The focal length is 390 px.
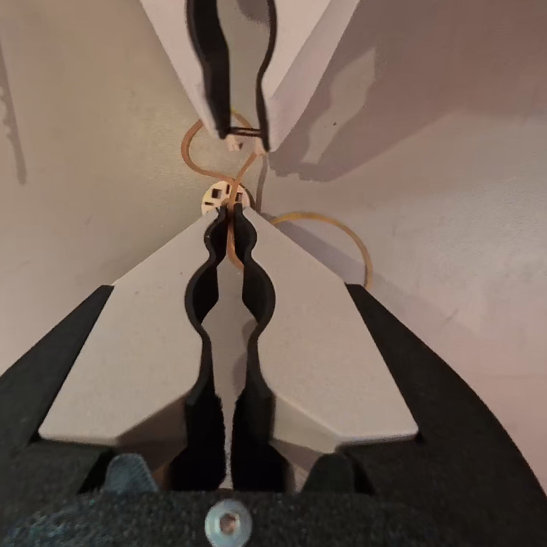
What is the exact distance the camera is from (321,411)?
0.070 metres

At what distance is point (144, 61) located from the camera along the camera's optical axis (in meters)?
0.159

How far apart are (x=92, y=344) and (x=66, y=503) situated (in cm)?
3.3

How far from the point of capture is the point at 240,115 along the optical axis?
6.15 inches

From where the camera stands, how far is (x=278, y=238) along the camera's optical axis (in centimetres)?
11.5

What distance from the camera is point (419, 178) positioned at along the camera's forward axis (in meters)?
0.152

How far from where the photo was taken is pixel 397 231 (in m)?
0.156

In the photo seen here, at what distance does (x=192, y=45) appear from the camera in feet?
0.318

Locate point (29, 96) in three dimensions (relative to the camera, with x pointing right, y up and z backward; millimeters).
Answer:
(-115, 84, -168)

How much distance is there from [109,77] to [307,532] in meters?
0.180

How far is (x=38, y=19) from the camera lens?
0.533ft

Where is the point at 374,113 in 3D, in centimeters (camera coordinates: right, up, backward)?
(3.7, 6.1, -15.0)

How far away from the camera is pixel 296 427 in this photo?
71 mm

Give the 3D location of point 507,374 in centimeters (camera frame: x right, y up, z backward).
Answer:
(8.5, -3.7, -15.7)
